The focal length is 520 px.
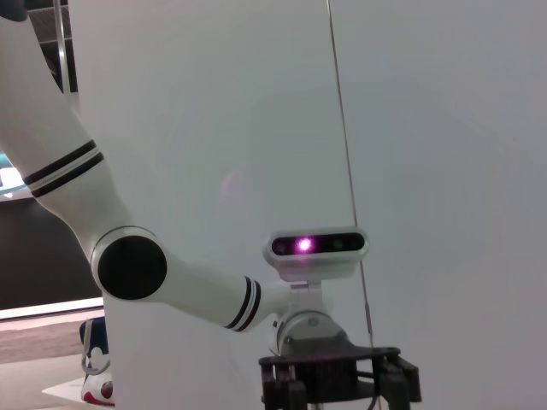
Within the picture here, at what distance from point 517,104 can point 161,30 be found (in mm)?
573

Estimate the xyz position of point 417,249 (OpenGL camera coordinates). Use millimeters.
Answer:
(213, -67, -801)

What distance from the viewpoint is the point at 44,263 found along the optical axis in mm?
2646

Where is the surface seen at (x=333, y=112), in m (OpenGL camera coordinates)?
(0.086, 0.149, -0.822)

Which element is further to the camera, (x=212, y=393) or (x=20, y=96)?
(x=212, y=393)

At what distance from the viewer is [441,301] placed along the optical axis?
800 millimetres

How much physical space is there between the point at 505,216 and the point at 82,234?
61.9cm

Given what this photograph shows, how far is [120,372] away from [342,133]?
0.508m

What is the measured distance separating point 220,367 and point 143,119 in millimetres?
413

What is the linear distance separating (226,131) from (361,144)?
0.711 feet

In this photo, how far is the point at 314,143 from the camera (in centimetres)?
81.9

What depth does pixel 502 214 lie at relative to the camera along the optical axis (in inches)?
31.33

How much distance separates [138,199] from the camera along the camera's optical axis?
839 millimetres

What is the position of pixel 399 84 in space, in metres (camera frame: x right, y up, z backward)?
(0.189, 0.192, -0.817)

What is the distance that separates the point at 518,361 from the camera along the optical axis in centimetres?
78.9

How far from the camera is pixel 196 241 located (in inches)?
32.70

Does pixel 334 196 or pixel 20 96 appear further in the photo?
pixel 334 196

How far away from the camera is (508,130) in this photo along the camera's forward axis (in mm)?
804

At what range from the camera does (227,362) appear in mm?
796

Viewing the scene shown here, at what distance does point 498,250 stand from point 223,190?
1.428ft
